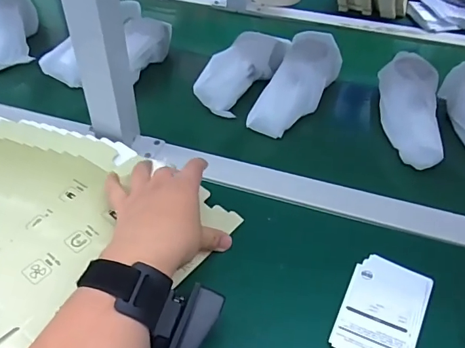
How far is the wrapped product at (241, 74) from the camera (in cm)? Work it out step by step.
Endpoints: (278, 37), (210, 112)
Physical size ≈ 13.6 cm
Apparent size = √((278 - 210)² + (112 - 37)²) = 101 px
Focal length ≈ 440 px
Depth = focal length × physical size / apparent size = 440 × 13.6 / 101 = 59.2 cm
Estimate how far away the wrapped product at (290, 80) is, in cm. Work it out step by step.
Endpoints: (329, 33), (268, 136)
Physical size ≈ 16.0 cm
Apparent size = √((329 - 268)² + (136 - 33)²) = 120 px
Depth = focal length × physical size / apparent size = 440 × 16.0 / 120 = 58.7 cm
